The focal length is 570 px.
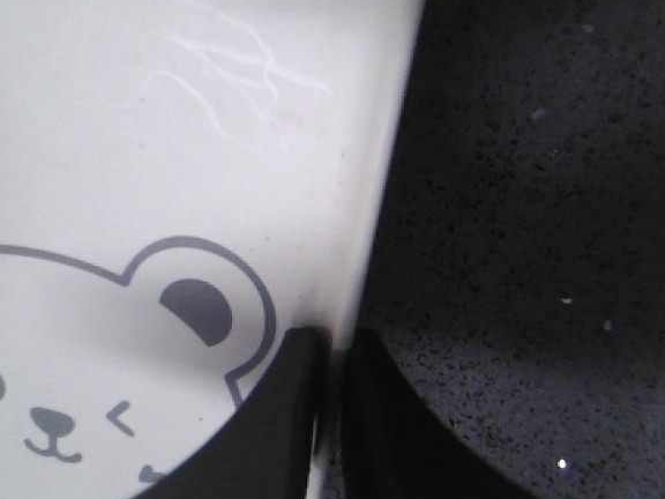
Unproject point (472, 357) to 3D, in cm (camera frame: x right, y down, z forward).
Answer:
(4.4, 3.4, 18.1)

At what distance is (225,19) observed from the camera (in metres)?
0.11

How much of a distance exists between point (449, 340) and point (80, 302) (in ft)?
0.35

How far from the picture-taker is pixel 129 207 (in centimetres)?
12.8

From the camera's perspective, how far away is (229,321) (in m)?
0.14

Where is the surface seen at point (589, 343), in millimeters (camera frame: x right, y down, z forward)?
(77, 28, 173)

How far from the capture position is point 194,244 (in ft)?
0.43

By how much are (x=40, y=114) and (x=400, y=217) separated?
98mm

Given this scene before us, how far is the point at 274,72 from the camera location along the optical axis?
0.11 meters

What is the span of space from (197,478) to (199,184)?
0.232 feet

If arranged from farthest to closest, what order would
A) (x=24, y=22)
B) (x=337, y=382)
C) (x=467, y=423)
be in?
(x=467, y=423) > (x=337, y=382) > (x=24, y=22)

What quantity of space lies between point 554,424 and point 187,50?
0.501 feet

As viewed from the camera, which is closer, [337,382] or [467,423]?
[337,382]

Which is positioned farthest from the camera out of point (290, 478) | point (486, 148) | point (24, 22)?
point (486, 148)

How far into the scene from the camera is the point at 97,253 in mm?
133

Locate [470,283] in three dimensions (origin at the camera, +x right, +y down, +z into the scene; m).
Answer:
(0.042, 0.010, 0.174)

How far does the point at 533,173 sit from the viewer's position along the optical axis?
162 mm

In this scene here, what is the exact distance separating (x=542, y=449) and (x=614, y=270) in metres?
0.06

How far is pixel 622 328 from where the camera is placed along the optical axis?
17.1 centimetres

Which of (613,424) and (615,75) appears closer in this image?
(615,75)

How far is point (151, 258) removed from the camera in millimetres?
132

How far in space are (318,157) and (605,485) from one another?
14.5cm
